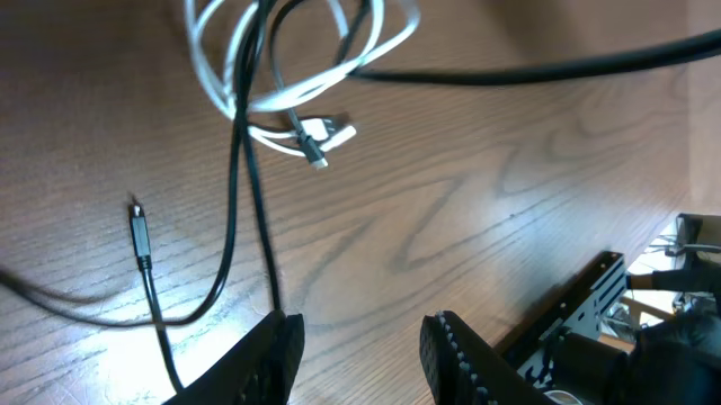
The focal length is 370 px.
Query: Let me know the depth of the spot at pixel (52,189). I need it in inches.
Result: 6.8
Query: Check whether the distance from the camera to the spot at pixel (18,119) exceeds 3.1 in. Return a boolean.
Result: True
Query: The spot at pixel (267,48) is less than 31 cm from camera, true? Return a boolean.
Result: True
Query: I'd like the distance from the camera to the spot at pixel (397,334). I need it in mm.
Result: 307
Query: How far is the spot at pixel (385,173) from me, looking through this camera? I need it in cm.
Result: 28.6
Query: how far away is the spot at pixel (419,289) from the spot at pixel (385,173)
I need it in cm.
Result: 10.8
